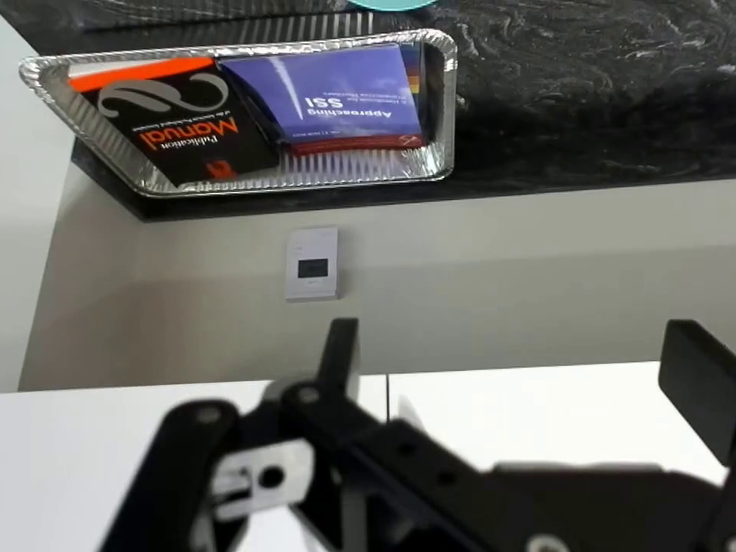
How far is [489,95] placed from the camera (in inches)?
31.17

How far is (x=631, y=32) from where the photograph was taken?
2.289 ft

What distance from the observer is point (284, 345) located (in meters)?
0.906

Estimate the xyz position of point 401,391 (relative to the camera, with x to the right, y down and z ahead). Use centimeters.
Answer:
(3.0, 10.2, 49.8)

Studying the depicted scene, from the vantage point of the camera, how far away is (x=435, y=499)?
80 mm

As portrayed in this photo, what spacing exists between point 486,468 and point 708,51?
633mm

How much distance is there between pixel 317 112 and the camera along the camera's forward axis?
2.739 ft

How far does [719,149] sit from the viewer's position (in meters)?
0.882

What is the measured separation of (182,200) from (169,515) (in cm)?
97.6

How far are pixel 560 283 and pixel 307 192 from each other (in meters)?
0.453

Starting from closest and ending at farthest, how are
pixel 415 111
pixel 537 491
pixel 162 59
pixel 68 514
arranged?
pixel 537 491, pixel 68 514, pixel 162 59, pixel 415 111

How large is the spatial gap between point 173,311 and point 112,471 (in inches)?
18.87

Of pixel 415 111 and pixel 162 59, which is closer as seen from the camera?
pixel 162 59

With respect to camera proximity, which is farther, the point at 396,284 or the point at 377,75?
the point at 396,284

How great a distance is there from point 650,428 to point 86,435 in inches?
19.36

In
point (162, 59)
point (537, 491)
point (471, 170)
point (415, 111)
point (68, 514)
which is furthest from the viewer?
point (471, 170)

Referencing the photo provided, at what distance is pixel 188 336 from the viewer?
934mm

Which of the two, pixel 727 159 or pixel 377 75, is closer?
pixel 377 75

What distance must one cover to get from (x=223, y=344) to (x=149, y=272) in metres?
0.202

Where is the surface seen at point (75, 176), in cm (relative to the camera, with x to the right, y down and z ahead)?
(-45.9, -15.7, 91.8)

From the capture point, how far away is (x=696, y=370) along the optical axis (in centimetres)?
13.5

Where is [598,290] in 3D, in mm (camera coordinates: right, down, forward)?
(366, 24, 873)

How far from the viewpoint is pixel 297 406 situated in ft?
0.369
